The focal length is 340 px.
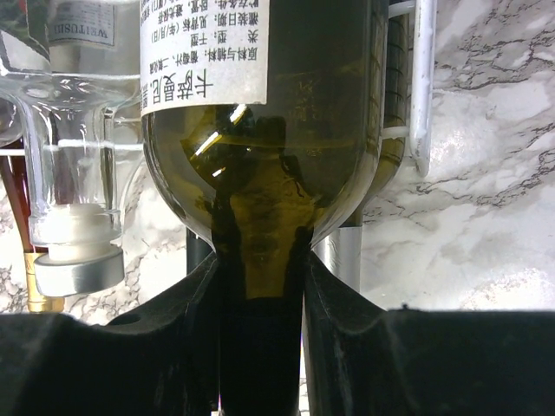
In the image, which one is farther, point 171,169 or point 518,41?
point 518,41

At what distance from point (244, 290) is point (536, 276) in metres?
0.19

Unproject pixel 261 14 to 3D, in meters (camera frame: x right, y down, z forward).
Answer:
(-0.004, -0.043, 0.074)

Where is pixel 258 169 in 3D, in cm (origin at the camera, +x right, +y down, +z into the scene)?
(-0.5, -1.0, 8.3)

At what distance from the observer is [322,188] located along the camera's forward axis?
9.0 centimetres

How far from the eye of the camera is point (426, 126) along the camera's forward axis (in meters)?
0.09

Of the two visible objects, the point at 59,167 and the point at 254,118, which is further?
the point at 59,167

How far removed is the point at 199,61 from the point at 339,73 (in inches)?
1.31

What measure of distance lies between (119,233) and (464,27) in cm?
23.3

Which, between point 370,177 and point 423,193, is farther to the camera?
point 423,193

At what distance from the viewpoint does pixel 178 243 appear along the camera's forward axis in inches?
11.87

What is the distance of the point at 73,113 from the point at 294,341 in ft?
0.39

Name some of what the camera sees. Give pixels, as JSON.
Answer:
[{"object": "rack wire", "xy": [422, 87]}]

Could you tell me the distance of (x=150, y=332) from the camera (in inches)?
2.54

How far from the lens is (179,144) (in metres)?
0.08

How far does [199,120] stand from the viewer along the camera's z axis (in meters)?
0.08

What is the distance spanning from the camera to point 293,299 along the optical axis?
11.0cm

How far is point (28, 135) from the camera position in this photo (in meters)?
0.13
